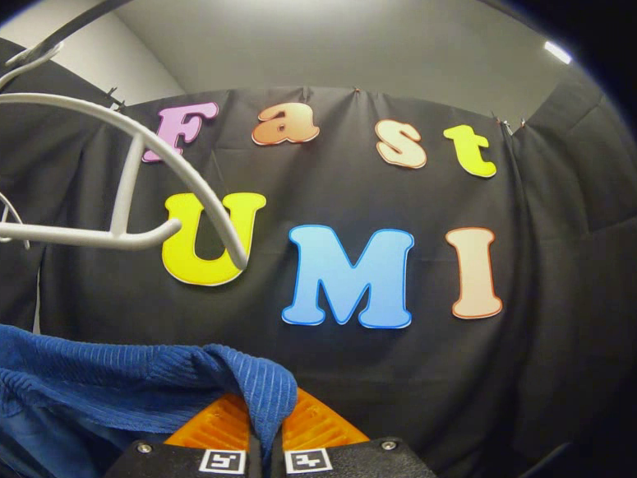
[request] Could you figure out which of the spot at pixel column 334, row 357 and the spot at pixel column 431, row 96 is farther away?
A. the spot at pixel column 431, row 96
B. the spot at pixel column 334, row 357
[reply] A
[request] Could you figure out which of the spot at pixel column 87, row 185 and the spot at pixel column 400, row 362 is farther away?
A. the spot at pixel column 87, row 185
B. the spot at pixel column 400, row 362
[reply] A
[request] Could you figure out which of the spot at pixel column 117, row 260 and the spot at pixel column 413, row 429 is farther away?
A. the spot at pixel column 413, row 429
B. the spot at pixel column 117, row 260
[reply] B
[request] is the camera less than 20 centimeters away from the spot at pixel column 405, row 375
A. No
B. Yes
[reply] A
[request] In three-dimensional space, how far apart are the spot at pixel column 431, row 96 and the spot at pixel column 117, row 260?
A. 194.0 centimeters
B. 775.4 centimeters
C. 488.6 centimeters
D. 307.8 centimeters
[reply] D
